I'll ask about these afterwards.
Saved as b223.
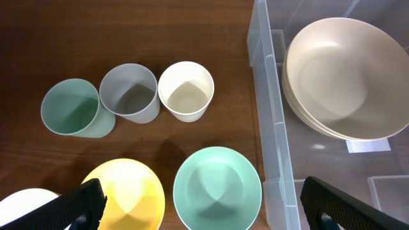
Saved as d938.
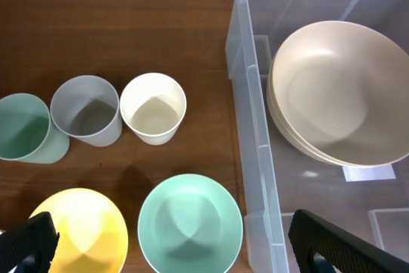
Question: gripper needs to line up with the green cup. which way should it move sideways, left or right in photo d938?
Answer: left

